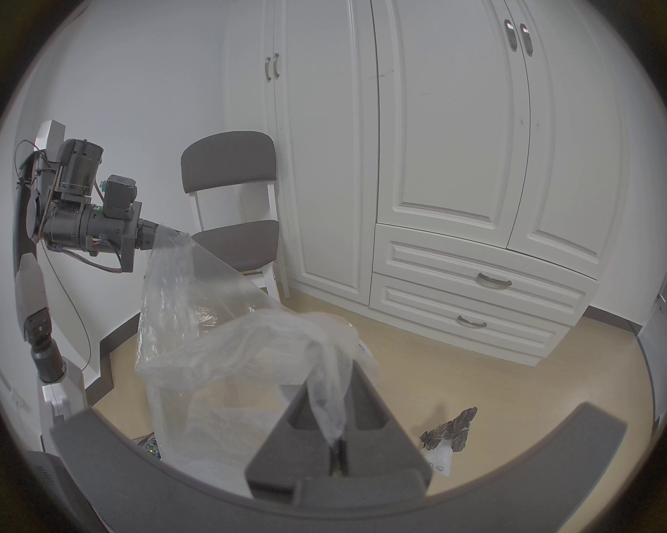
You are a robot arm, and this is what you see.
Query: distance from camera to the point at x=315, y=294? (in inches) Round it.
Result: About 37 in
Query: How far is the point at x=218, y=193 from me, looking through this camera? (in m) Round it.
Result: About 0.93 m
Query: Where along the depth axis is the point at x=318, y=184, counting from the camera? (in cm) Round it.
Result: About 61 cm
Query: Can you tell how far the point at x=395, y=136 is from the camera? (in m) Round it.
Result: About 0.41 m
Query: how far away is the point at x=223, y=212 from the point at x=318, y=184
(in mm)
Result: About 777 mm
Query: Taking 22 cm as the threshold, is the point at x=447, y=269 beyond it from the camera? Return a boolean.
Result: True
